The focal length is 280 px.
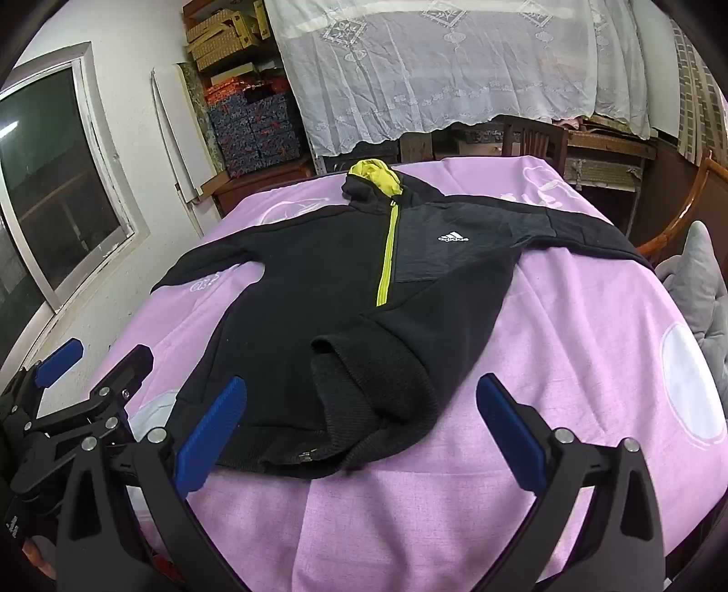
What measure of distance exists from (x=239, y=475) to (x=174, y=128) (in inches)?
61.97

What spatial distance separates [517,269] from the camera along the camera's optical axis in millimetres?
305

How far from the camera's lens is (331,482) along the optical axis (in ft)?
0.558

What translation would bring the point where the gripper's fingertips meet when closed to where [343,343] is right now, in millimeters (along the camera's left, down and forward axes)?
(13, -4, 70)

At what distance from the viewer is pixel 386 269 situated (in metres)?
0.343

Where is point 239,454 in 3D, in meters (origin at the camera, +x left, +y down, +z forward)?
(0.094, 0.121, 0.177)

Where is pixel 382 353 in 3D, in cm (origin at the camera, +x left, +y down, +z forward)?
(-1.5, 3.8, 18.9)

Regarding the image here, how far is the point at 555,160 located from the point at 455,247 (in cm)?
75.5

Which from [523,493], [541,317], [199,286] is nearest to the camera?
[523,493]

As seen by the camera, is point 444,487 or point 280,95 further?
point 280,95

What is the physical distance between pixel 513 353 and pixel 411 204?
1.065 ft

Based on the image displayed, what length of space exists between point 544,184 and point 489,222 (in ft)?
0.872

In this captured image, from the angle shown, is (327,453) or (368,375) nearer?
(327,453)

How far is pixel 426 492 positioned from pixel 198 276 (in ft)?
1.596

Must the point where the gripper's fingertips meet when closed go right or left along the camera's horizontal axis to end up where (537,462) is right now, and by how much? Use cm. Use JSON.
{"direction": "right", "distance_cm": 4.9}

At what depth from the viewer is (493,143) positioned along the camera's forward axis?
1.054 m

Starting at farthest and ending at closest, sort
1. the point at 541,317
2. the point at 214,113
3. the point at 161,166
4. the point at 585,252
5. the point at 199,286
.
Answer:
the point at 214,113 → the point at 161,166 → the point at 199,286 → the point at 585,252 → the point at 541,317

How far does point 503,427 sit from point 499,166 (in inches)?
26.96

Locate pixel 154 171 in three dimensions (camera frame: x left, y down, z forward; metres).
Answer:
(1.024, -0.627, 1.004)

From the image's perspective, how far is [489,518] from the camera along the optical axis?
125 millimetres

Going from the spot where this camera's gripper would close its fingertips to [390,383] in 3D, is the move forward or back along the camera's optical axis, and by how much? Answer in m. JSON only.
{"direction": "forward", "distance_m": 0.046}

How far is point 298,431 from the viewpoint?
0.630 feet

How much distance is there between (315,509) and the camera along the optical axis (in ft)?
0.502

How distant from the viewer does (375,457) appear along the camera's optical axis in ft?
0.527

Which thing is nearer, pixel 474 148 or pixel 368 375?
pixel 368 375

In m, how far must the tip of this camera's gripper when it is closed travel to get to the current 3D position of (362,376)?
0.055

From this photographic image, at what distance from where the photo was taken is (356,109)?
1.008 meters
